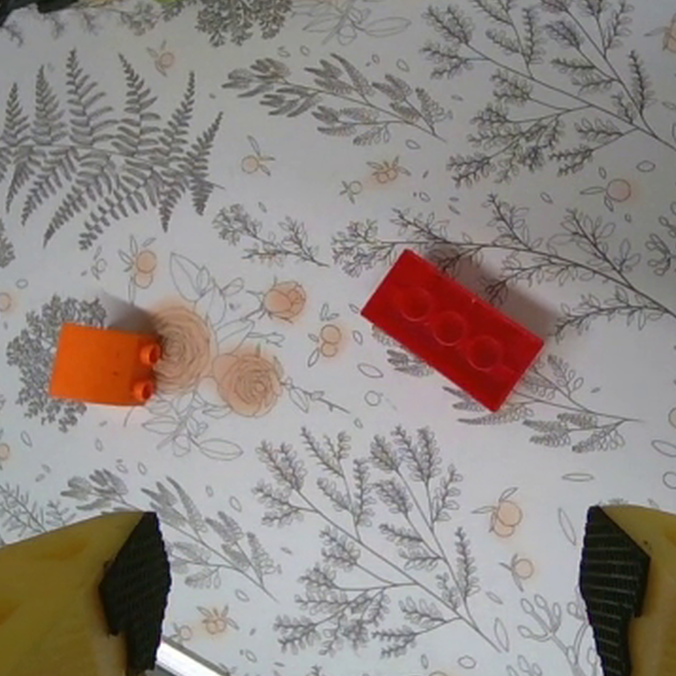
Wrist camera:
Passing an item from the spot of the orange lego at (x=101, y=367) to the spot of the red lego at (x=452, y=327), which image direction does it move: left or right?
Right
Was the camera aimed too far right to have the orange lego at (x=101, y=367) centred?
Yes
